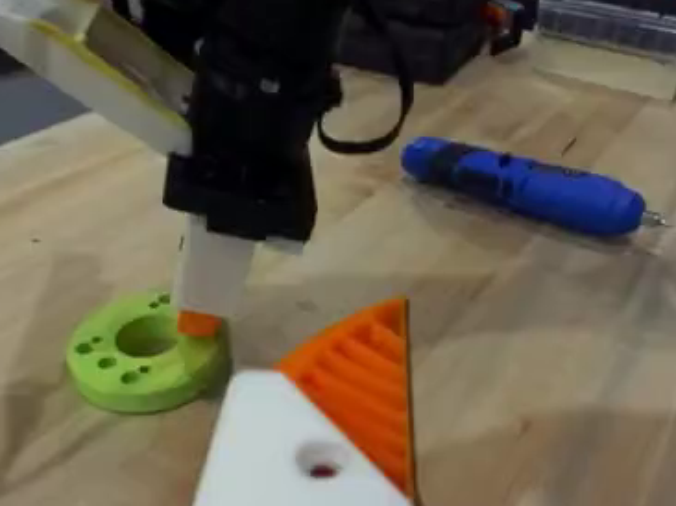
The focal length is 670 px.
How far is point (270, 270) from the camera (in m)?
0.48
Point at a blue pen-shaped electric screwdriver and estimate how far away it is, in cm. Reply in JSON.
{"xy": [571, 198], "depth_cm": 52.7}
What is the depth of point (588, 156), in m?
0.67
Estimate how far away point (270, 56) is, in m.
0.26
